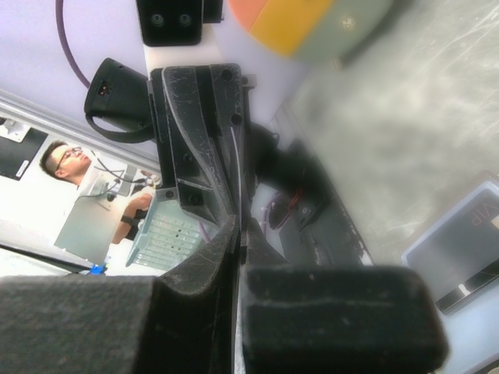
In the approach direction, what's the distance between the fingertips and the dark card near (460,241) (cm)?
3.2
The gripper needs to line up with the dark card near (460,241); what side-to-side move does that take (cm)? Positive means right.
+16.0
